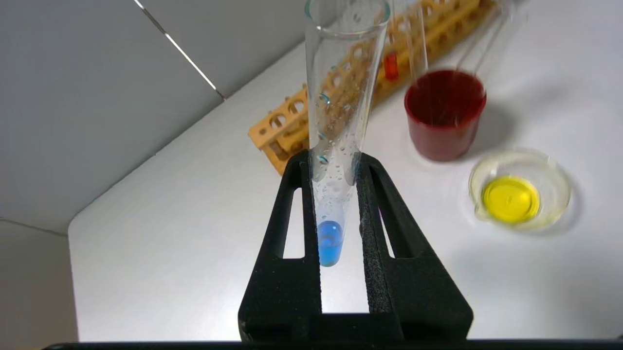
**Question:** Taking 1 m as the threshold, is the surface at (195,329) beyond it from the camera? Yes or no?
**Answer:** No.

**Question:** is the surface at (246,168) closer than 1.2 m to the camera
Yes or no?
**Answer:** Yes.

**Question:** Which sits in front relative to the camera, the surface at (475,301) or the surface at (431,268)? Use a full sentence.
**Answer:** Between the surface at (475,301) and the surface at (431,268), the lens is nearest to the surface at (431,268).

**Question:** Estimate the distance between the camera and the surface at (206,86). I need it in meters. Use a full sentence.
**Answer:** The picture puts the surface at (206,86) at a depth of 0.560 m.

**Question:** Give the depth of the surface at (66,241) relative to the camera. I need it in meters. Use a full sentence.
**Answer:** The picture puts the surface at (66,241) at a depth of 0.628 m.

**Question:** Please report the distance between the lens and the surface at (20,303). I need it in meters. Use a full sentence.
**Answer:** From where the picture was taken, the surface at (20,303) is about 0.688 m away.

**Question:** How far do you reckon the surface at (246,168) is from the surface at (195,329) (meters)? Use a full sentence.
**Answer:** The distance from the surface at (246,168) to the surface at (195,329) is 0.238 m.

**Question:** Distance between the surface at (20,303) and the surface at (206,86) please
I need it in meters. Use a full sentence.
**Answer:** Going straight from the surface at (20,303) to the surface at (206,86) covers 0.647 m.

